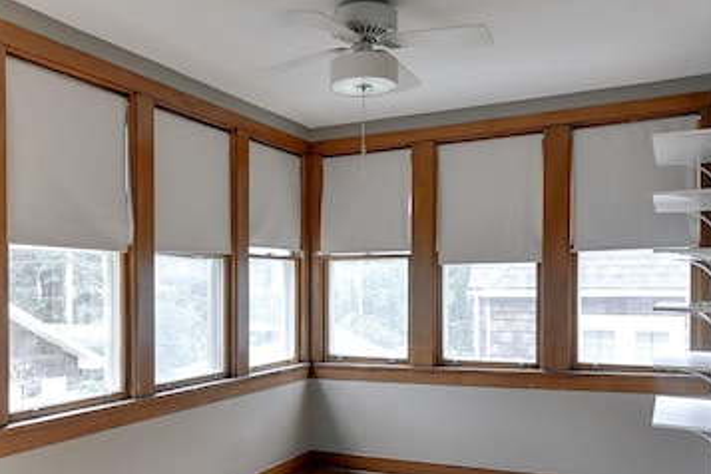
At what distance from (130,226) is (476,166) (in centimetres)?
254

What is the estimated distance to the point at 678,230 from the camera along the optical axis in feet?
14.8

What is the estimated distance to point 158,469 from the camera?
142 inches

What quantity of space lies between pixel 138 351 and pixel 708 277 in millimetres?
3375

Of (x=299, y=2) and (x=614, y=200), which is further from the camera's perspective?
(x=614, y=200)

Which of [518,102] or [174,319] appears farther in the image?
[518,102]

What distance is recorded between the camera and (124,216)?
349 cm

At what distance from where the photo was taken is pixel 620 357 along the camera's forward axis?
4639mm

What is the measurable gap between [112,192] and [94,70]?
60 centimetres

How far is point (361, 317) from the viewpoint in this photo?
5.35 m

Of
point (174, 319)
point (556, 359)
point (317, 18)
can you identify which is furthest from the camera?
point (556, 359)

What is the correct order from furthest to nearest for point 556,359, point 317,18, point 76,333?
point 556,359, point 76,333, point 317,18

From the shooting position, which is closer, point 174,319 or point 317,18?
point 317,18

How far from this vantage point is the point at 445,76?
4.21 metres

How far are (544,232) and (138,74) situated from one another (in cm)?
281

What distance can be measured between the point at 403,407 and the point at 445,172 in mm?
1729

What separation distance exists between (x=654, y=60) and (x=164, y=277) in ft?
9.81

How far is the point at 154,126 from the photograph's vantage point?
12.4 feet

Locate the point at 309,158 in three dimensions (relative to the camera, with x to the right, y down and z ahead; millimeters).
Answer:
(-376, -608, 5448)

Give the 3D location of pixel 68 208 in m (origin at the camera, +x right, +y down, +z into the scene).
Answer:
(-1.36, -0.14, 3.14)

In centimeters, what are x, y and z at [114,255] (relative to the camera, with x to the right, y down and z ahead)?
(-128, 10, 351)

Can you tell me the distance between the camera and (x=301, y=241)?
17.5 feet

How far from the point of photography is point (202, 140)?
13.9 feet
